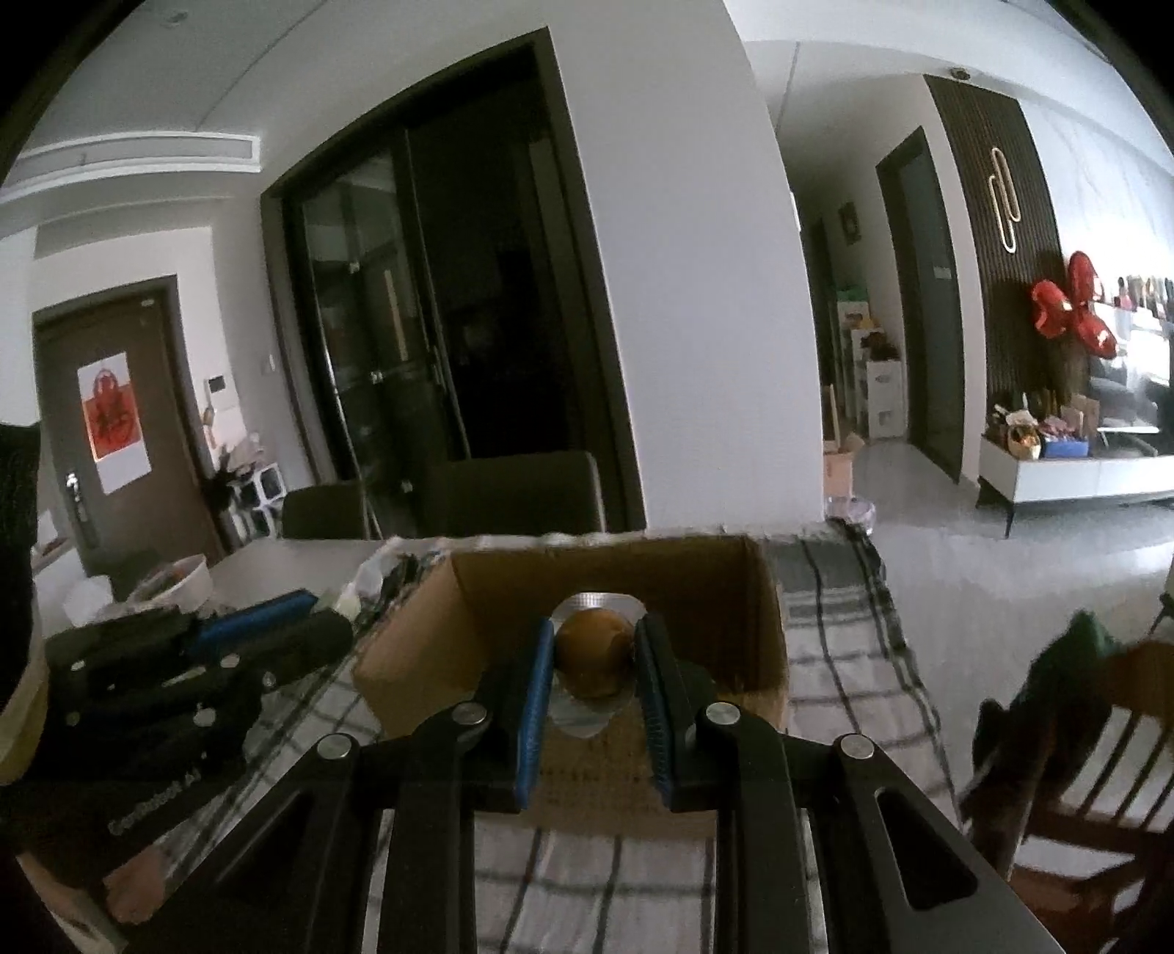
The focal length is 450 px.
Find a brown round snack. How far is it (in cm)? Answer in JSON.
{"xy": [593, 643], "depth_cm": 11.7}
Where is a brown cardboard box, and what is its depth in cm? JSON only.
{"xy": [711, 588], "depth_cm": 30.5}
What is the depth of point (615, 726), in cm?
18.1
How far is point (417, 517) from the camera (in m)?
1.95
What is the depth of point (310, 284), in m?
1.58
